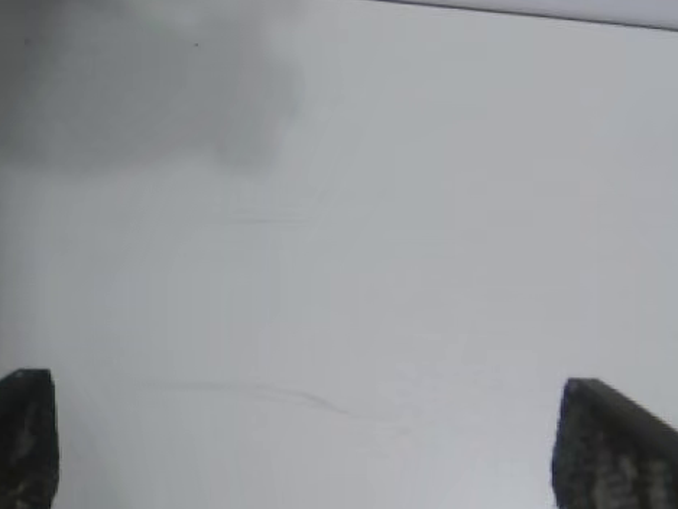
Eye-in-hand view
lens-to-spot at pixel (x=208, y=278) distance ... 0.339 m
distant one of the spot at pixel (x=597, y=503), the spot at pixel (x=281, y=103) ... The spot at pixel (x=281, y=103)
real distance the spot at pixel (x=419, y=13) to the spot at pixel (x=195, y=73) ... 0.109 m
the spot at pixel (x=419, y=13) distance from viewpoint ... 0.347 m
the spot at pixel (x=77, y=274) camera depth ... 0.339 m
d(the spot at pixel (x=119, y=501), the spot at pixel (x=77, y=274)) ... 0.104 m
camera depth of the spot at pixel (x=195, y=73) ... 0.345 m
